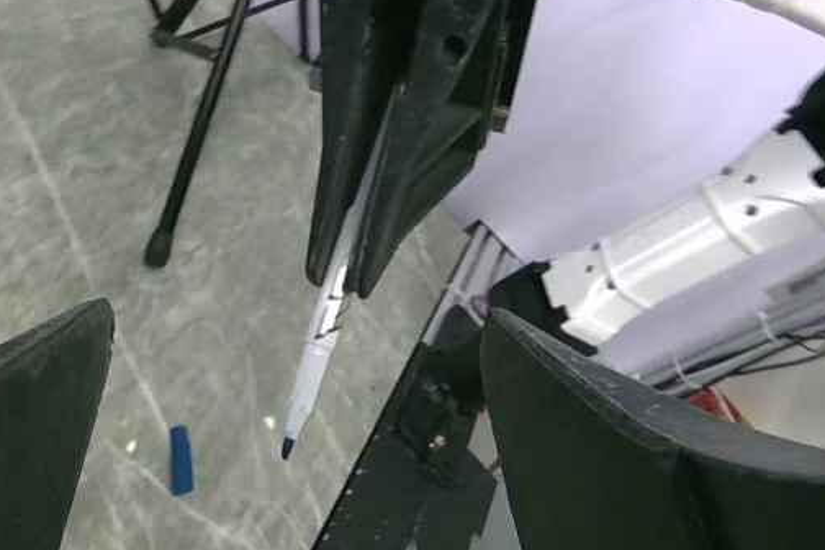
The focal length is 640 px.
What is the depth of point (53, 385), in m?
0.12
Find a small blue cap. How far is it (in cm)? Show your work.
Location: (182, 480)
Edge pixels: (180, 426), (183, 493)
Span in pixels = √((183 - 180)² + (493 - 426)²) = 67 px
Physical span ≈ 4.0 cm
Depth = focal length · physical span / span in pixels = 640 · 4.0 / 67 = 38.2 cm
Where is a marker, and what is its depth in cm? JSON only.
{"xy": [331, 305], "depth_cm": 20.0}
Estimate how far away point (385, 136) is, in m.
0.20
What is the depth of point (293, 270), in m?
0.56
